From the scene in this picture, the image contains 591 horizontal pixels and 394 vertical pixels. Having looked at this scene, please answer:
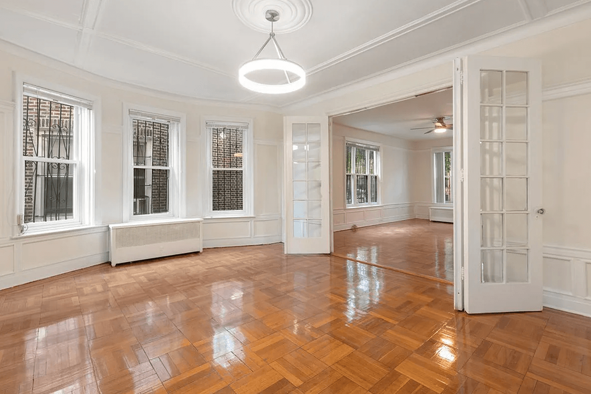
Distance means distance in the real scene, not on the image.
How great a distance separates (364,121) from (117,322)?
6.46 meters

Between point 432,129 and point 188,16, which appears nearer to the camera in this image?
point 188,16

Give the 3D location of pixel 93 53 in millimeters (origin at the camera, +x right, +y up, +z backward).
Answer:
(-2473, 1749, -3451)

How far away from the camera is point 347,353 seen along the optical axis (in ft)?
6.32

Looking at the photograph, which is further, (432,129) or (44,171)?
(432,129)

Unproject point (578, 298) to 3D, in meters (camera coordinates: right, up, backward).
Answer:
(2.52, -0.91, -2.53)

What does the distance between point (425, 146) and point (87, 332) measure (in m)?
9.98

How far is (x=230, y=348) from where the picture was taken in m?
1.99

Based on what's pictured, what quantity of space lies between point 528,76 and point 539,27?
1.97ft

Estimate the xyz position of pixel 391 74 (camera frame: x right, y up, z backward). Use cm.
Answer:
(133, 169, -392)

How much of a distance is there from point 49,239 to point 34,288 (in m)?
0.65

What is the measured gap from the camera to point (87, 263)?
4.08 metres

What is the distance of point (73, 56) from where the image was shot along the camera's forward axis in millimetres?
3509

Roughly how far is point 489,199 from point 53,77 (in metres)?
5.24

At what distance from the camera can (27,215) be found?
350cm

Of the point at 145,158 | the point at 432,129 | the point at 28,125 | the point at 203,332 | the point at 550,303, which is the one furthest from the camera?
the point at 432,129

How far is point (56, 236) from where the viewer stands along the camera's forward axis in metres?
3.68

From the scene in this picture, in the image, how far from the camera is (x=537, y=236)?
2.54 meters

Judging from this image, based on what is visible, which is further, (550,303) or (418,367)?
(550,303)

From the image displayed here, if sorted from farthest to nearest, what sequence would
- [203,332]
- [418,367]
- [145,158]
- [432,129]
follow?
1. [432,129]
2. [145,158]
3. [203,332]
4. [418,367]

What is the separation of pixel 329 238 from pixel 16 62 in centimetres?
468

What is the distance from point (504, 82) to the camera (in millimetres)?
2572

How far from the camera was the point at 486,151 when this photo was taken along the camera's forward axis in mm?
2655
